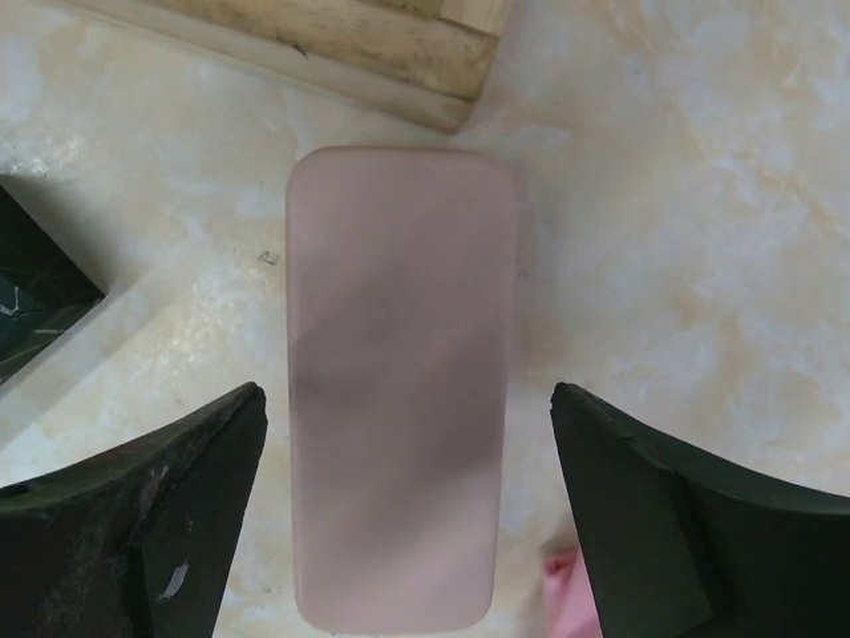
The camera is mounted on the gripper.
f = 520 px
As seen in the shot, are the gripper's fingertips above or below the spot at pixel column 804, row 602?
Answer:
above
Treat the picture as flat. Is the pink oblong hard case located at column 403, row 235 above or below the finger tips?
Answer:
above
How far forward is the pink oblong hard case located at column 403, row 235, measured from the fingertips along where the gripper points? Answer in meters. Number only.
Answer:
0.038
